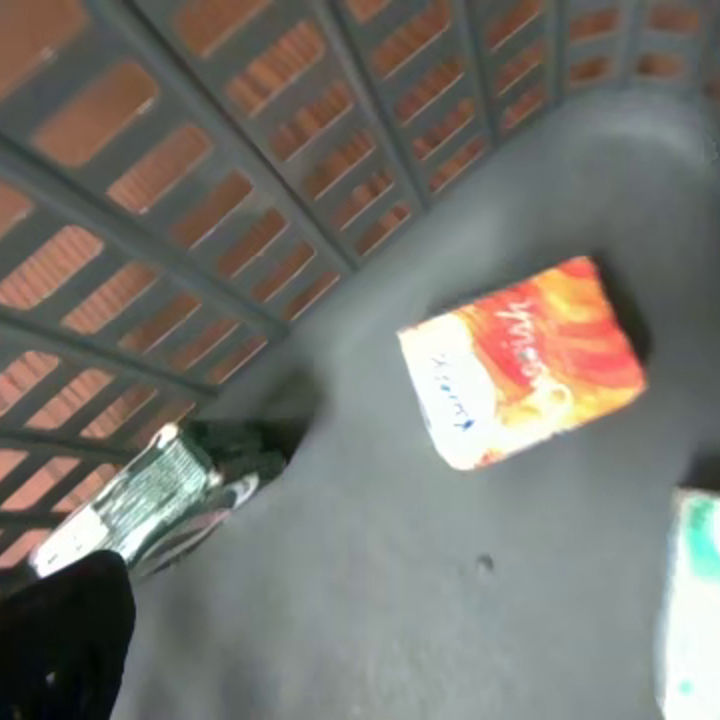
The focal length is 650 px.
- How much further along its pointing direction must the tool tip go to reach the level of the flat orange-red packet located at (527, 361) (cm)? Round it.
- ~13 centimeters
- To center the gripper on the flat orange-red packet located at (527, 361), go left or right?
- right
